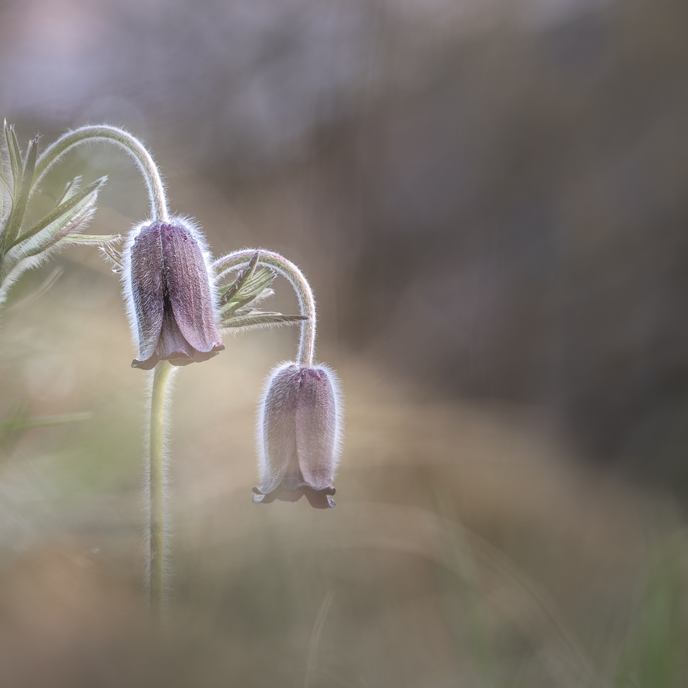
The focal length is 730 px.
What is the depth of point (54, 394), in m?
0.186
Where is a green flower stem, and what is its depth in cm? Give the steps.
Pixel: (156, 490)
Opposite edges: (156, 627), (162, 360)
Apparent size = sqrt((162 - 156)^2 + (627 - 360)^2) = 267 px
Physical size: about 4.9 cm
Depth = focal length * physical size / apparent size = 730 * 4.9 / 267 = 13.4 cm
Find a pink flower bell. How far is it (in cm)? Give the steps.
Pixel: (171, 294)
Opposite edges: (162, 221), (178, 364)
Apparent size = sqrt((178 - 162)^2 + (364 - 221)^2) = 144 px
Physical size: about 2.9 cm
Depth = focal length * physical size / apparent size = 730 * 2.9 / 144 = 14.7 cm
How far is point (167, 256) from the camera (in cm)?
14.8
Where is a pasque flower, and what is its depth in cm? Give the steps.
Pixel: (287, 387)
Opposite edges: (256, 250), (314, 507)
Apparent size = sqrt((314 - 256)^2 + (507 - 250)^2) = 263 px
Physical size: about 5.7 cm
Depth = focal length * physical size / apparent size = 730 * 5.7 / 263 = 15.8 cm
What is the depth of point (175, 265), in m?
0.148
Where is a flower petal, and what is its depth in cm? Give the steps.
Pixel: (147, 291)
Opposite edges: (147, 369), (148, 224)
Apparent size = sqrt((148 - 147)^2 + (369 - 224)^2) = 145 px
Physical size: about 2.9 cm
Depth = focal length * physical size / apparent size = 730 * 2.9 / 145 = 14.6 cm
